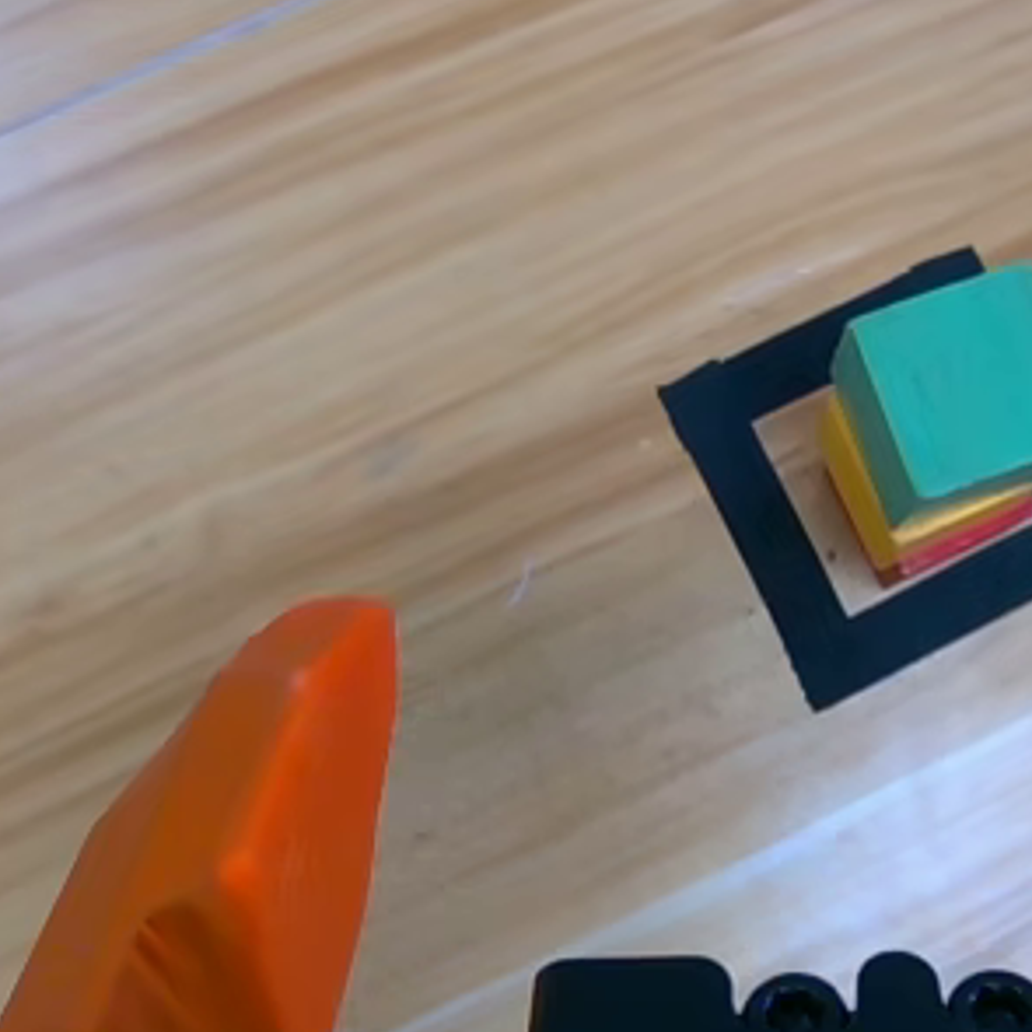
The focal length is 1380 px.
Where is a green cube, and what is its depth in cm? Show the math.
Position in the image: (960, 386)
Opposite edges: (927, 296), (1001, 489)
Size in the image = sqrt((1001 - 927)^2 + (489 - 296)^2) = 207 px
True size ≈ 4.6 cm
Depth = focal length * true size / size in the image = 1380 * 4.6 / 207 = 30.7 cm
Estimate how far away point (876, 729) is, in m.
0.388
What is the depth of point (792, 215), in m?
0.405
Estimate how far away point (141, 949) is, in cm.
8.9
